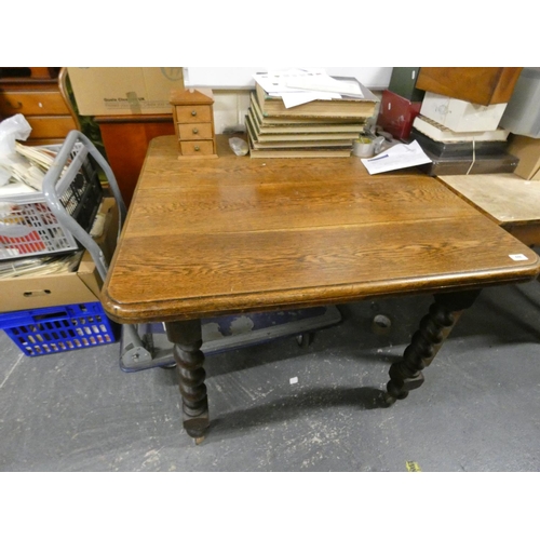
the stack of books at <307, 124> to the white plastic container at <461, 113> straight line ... 0.55 m
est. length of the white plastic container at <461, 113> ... 0.29 m
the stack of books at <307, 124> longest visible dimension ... 0.48 m
